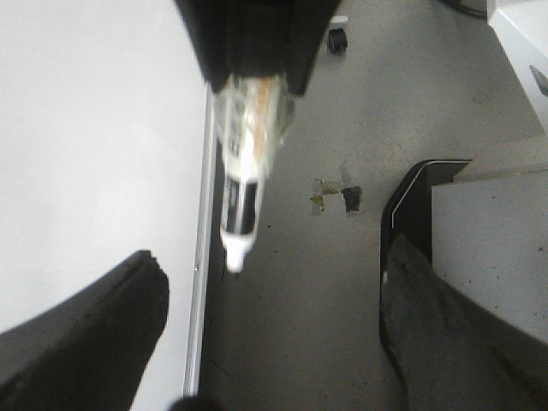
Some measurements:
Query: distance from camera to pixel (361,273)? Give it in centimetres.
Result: 105.1
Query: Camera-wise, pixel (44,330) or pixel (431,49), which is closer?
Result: pixel (44,330)
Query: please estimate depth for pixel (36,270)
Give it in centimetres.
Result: 32.1
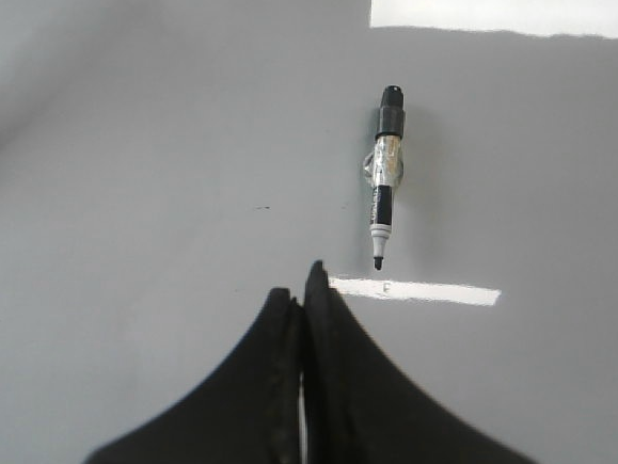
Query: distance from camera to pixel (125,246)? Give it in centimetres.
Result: 37.4
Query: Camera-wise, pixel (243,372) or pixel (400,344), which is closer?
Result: pixel (243,372)
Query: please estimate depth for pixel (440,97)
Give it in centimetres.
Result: 40.3
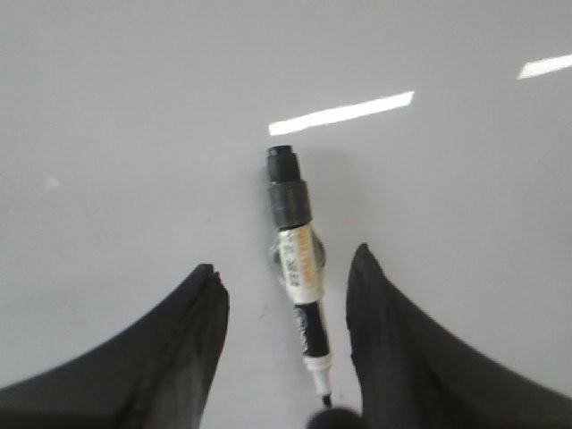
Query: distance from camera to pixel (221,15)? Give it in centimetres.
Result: 22.5
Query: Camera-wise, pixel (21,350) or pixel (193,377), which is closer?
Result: pixel (193,377)
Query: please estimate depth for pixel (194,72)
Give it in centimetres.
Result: 22.7
